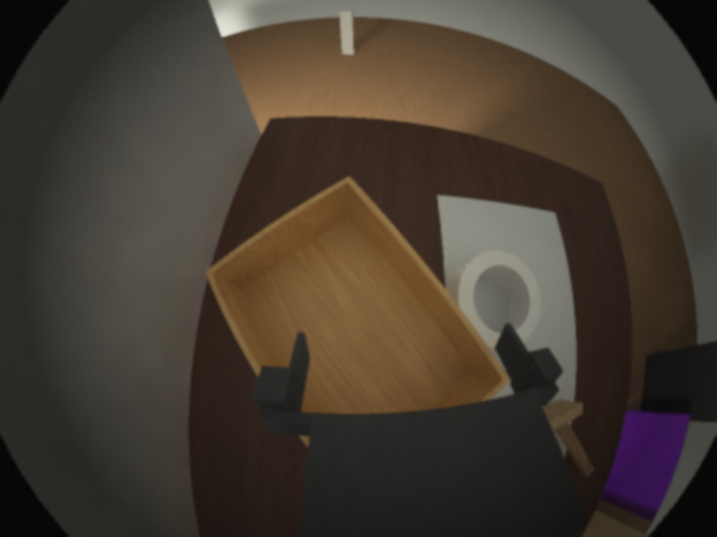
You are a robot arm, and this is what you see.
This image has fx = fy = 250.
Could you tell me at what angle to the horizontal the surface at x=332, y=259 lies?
0 deg
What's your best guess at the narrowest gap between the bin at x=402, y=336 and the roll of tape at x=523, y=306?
6 millimetres
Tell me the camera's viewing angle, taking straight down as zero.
17 deg
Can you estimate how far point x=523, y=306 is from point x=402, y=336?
149 millimetres
